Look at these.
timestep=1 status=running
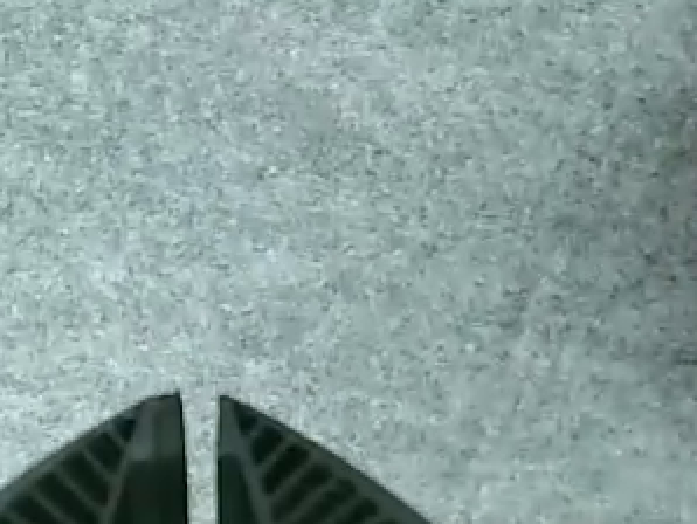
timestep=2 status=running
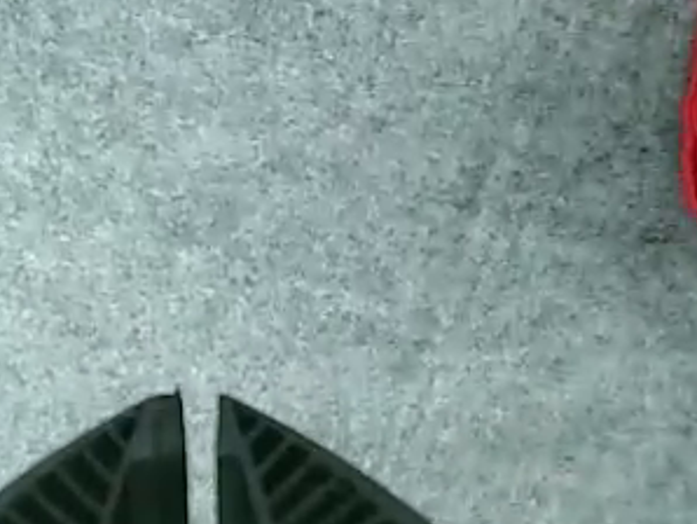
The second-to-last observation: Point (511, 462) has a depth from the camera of 11.2 inches.
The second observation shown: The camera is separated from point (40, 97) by 10.2 inches.
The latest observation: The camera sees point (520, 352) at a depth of 10.3 inches.
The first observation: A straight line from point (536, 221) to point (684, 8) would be 2.6 inches long.
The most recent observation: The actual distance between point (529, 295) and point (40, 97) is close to 5.1 inches.
